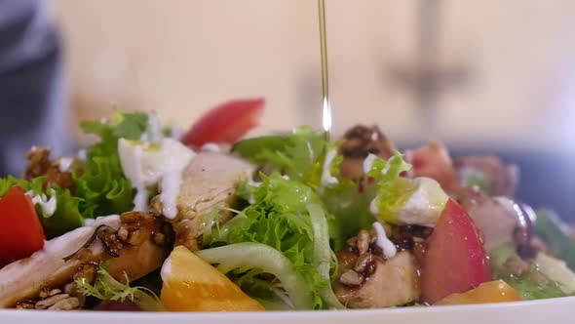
> I'm about to grab the red tomato slice at column 453, row 256. How wide is it (cm)?
2.7 cm
> How long is the yellow fruit slice at column 200, row 286 (cm)?
4.3 cm
> what is distance of the yellow fruit slice at column 200, row 286 to the camera
Use cm.
36.8 cm
> How broad is the white cheese crumble at column 155, row 170 (cm)?
3.1 cm
> The yellow fruit slice at column 200, row 286 to the white cheese crumble at column 155, row 170, how far (cm)?
8.3 cm
